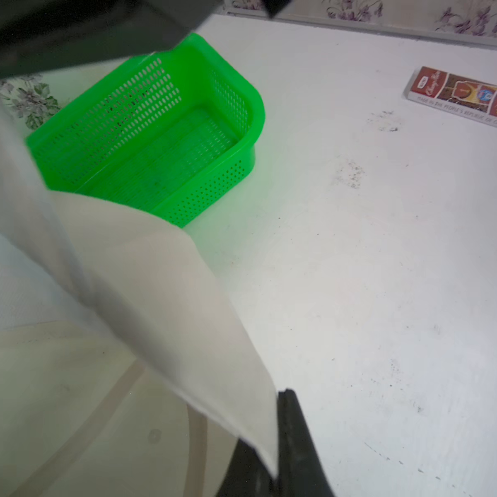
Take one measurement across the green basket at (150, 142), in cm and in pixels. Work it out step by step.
True size ≈ 25.5 cm
Edge pixels: (104, 77), (206, 207)
Size in the image = sqrt((206 - 104)^2 + (207 - 77)^2) = 165 px
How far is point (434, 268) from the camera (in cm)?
34.0
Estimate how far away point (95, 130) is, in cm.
45.7
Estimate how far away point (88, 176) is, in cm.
49.0
